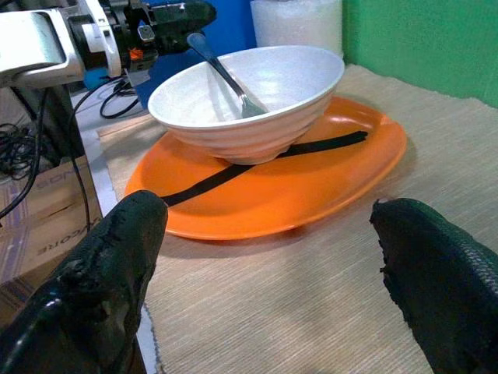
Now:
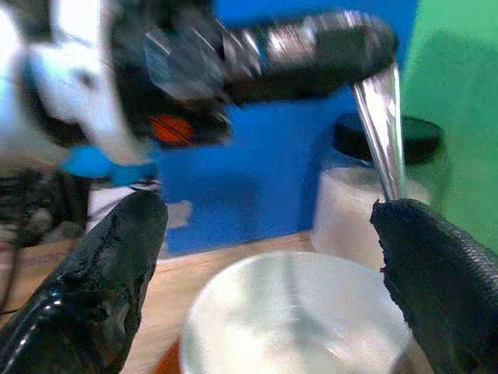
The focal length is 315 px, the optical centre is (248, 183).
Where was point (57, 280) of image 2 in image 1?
on the gripper
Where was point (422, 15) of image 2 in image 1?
out of view
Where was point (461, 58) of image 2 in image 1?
out of view
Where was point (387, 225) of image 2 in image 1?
on the gripper
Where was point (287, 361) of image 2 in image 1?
[230, 114]
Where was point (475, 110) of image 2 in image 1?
out of view
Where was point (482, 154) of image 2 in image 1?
out of view
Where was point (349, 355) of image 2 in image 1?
[272, 95]
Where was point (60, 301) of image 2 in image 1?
on the gripper
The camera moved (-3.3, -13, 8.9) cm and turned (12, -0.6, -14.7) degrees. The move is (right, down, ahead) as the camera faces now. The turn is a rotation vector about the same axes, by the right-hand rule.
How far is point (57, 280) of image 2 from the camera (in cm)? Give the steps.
In image 1: it moves with the camera, so can't triangulate
Depth by eye ~ 5.9 cm
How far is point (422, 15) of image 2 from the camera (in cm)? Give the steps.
In image 1: out of view, so can't triangulate
Depth by eye ~ 29.3 cm
